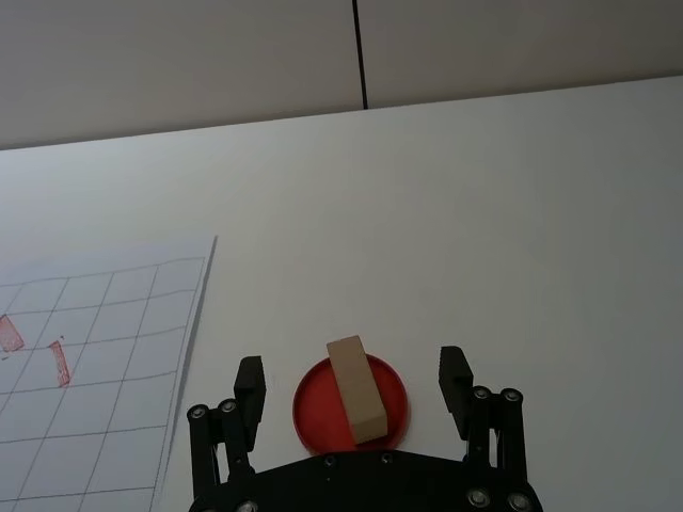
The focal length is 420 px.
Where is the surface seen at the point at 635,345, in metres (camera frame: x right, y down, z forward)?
(0.175, 0.052, 0.243)

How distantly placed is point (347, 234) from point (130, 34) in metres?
0.285

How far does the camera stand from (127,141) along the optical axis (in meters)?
0.462

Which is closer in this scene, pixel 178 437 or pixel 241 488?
pixel 241 488

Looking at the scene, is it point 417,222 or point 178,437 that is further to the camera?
point 417,222

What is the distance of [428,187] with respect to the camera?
349 millimetres

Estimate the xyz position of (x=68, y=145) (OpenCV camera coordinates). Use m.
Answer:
(-0.305, -0.127, 0.475)

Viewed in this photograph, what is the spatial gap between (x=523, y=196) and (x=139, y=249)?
0.315m

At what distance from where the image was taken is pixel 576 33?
1.213 ft

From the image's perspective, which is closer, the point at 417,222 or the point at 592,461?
the point at 592,461

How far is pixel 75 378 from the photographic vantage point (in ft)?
0.914

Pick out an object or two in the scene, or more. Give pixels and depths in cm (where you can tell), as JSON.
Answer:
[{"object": "paper", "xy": [97, 353], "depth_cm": 28.9}, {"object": "table", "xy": [502, 202], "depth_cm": 32.8}, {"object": "stamp", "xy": [354, 389]}]

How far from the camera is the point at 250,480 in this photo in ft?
0.345

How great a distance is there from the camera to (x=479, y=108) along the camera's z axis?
403 millimetres

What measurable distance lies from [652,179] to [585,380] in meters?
0.187

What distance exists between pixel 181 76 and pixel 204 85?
0.075 feet

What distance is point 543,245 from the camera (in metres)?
0.297

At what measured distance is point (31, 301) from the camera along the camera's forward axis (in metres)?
0.328
